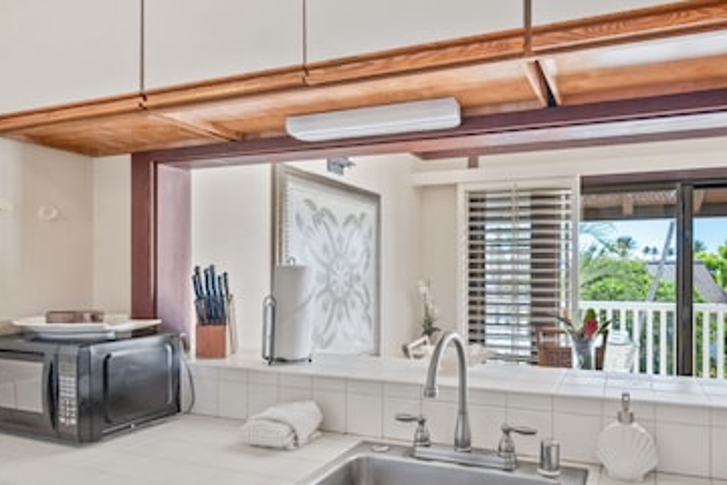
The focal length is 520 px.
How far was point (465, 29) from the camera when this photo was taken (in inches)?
39.8

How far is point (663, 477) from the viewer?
1.07 m

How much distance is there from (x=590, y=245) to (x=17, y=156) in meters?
3.63

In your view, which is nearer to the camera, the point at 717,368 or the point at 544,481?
the point at 544,481

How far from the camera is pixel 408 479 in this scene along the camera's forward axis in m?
1.27

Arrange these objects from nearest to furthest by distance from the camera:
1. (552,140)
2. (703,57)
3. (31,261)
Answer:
(703,57)
(552,140)
(31,261)

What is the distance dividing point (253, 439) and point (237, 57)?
0.95m

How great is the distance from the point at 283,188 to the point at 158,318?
2.48 ft

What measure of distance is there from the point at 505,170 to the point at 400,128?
300 cm

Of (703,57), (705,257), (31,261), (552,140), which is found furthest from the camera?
(705,257)

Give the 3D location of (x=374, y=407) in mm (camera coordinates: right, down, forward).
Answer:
(41, 462, 1442)

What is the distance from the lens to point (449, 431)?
52.8 inches

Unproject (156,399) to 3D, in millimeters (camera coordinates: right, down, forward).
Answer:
(-598, 471, 1634)

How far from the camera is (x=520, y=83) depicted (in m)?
1.13

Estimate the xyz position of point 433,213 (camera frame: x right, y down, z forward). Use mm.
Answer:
(635, -246, 4476)

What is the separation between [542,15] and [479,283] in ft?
11.3

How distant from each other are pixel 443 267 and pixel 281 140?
2963 millimetres

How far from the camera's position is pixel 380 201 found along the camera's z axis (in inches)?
137

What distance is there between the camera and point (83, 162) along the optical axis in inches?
77.8

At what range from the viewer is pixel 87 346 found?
1.47m

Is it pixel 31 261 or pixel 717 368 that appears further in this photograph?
pixel 717 368

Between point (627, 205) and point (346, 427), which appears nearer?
point (346, 427)

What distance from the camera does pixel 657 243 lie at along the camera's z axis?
3.59 m
